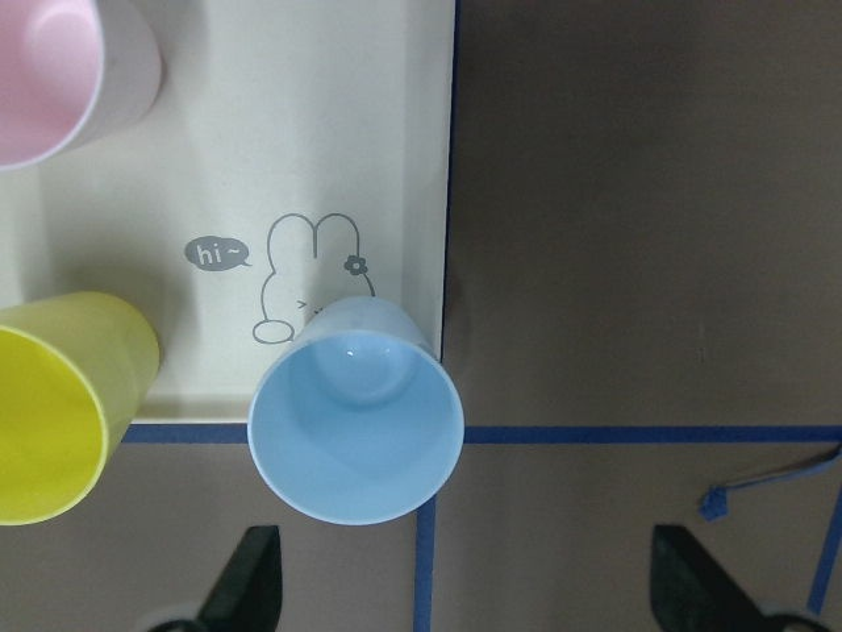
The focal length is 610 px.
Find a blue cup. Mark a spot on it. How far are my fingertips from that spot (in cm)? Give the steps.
Where the fingertips would meet: pixel (471, 537), depth ≈ 16.0 cm
Blue cup: pixel (357, 415), depth ≈ 28.8 cm
Ahead = object depth - fingertip depth = 28.8 - 16.0 = 12.8 cm
Right of the fingertips ≈ -4.4 cm
Down from the fingertips ≈ -1.2 cm
Total distance = √(ahead² + right² + down²) = √(12.8² + (-4.4)² + (-1.2)²) = 13.6 cm
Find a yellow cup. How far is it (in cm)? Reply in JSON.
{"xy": [59, 410], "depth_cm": 26.2}
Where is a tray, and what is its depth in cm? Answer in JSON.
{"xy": [330, 157], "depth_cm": 26.8}
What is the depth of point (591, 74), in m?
0.268
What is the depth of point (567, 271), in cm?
29.4
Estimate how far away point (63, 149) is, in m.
0.186
